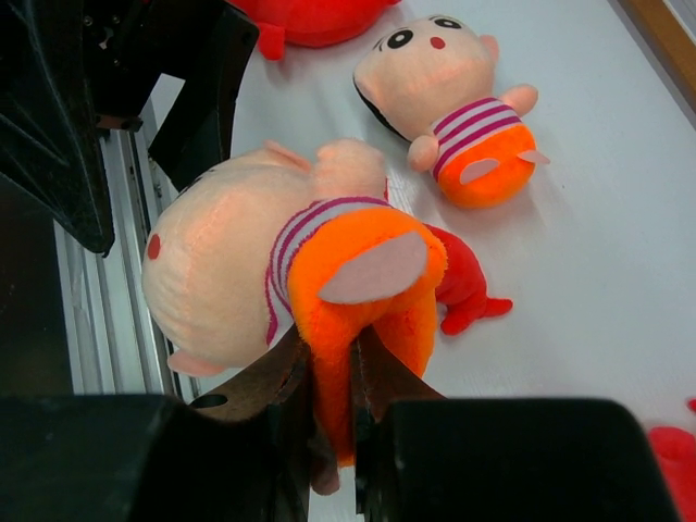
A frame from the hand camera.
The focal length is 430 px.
estimated depth of the surface at <511, 302>: 13.9 inches
foreground pick, the surface at <230, 393> vs the surface at <676, 427>: The surface at <230, 393>
camera depth of the surface at <508, 141>: 12.6 inches
foreground pick, the surface at <471, 53> vs the surface at <231, 257>: The surface at <231, 257>
distance camera to the surface at <151, 220>: 17.3 inches
distance from the surface at <151, 220> to the surface at <230, 393>: 16.2 inches
range the surface at <511, 302> to the surface at <508, 141>: 5.1 inches
Euclidean the surface at <676, 427>–the surface at <471, 53>: 12.4 inches
